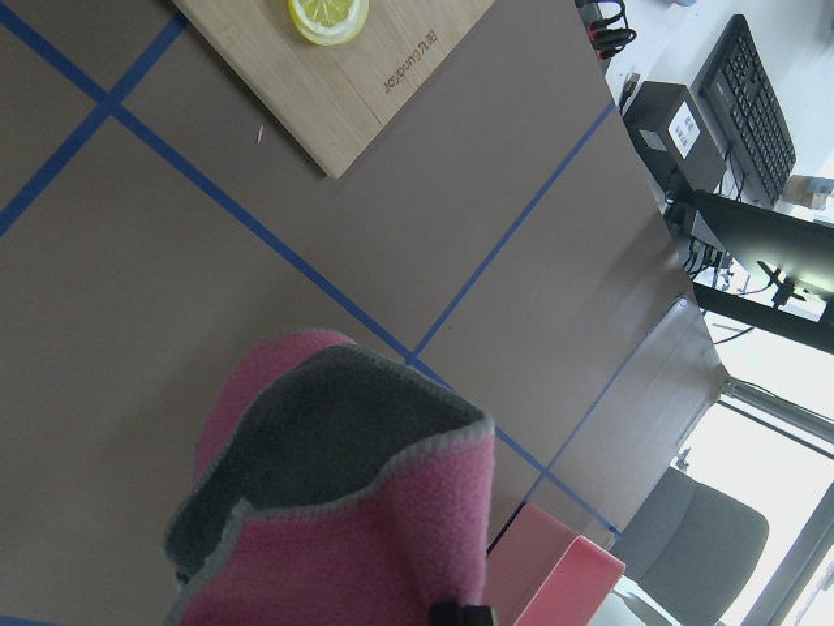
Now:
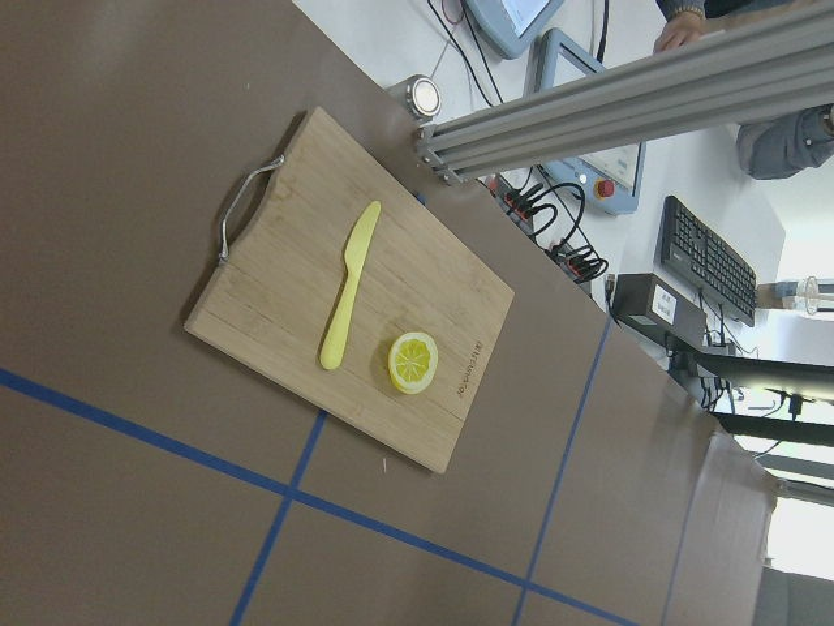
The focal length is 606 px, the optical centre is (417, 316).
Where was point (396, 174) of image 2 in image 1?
out of view
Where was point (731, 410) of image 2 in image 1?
[712, 284]
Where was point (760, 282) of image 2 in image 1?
[797, 172]
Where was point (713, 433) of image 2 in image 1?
[681, 296]
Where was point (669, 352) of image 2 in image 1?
[668, 200]
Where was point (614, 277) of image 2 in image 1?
[639, 79]
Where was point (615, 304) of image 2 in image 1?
[629, 115]
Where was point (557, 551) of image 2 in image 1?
[459, 340]
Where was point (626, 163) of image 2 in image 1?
out of view
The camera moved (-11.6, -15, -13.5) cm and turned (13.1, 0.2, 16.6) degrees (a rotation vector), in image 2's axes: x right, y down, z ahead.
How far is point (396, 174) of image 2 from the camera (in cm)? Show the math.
In image 1: out of view, so can't triangulate
Depth ~ 64.4 cm
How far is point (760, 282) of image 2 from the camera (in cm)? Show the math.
In image 1: (797, 172)
Lens distortion: small
Corrected for the turn = (797, 172) rotated by (-13.1, -0.2, -16.6) degrees = (742, 215)
Disparity in y = 215 - 282 = -67 px
Pixels from centre = 215 - 316 = -101 px
Depth = (focal length * move down - pixels from centre * move ahead) / disparity = (606 * (-15) - (-101) * (-13.5)) / (-67) = (-9090 - 1363.5) / (-67) = -10453.5 / (-67) = 156.0 cm
